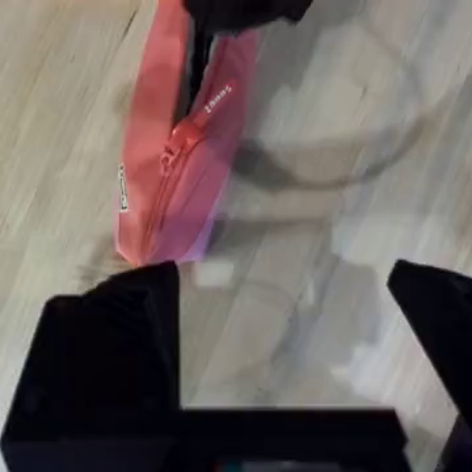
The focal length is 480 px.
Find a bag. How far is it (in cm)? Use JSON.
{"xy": [177, 156], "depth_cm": 33.2}
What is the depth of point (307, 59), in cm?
40.7
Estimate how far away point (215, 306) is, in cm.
40.2
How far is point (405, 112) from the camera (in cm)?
39.8
